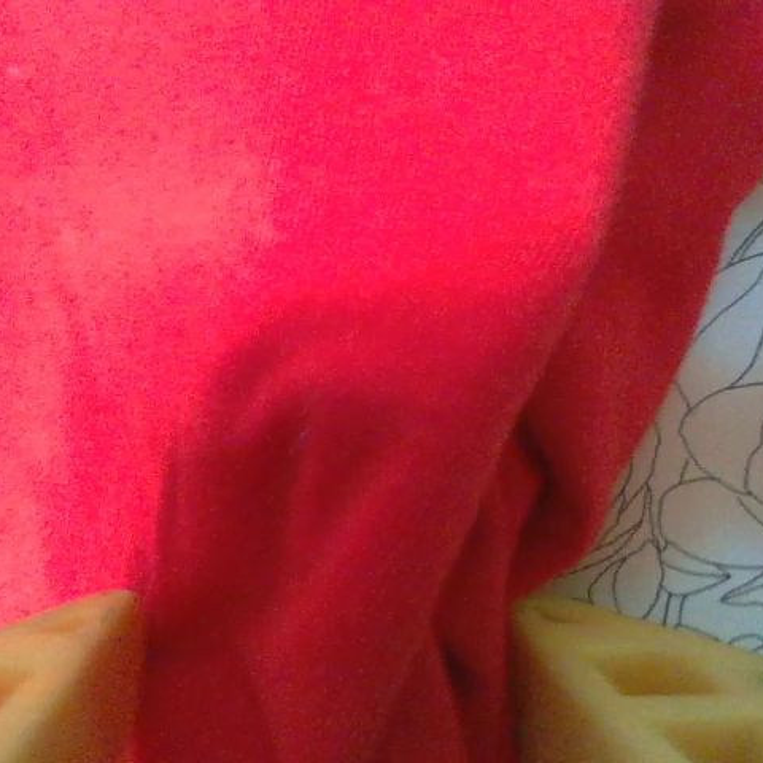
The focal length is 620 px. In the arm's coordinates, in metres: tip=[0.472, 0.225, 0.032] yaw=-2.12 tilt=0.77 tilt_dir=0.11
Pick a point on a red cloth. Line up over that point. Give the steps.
Red cloth: pixel (269, 317)
Going straight down, the gripper lands at: (311, 617)
Offset right in the image ≈ -0.002 m
Offset up in the image ≈ 0.045 m
Image right, in the arm's axes = (cos(yaw), sin(yaw)) = (cos(-2.12), sin(-2.12)) = (-0.522, -0.853)
Image up, in the arm's axes = (-sin(yaw), cos(yaw)) = (0.853, -0.522)
Move = offset right × image right + offset up × image up = -0.002 × (-0.522, -0.853) + 0.045 × (0.853, -0.522) = (0.039, -0.022) m
Goal = tip + move = (0.472, 0.225) + (0.039, -0.022) = (0.511, 0.203) m
Distance to move = √(0.039² + (-0.022)²) = 0.045 m
Lined up to begin with (within 0.02 m)? 0.045 ≥ 0.02, so no
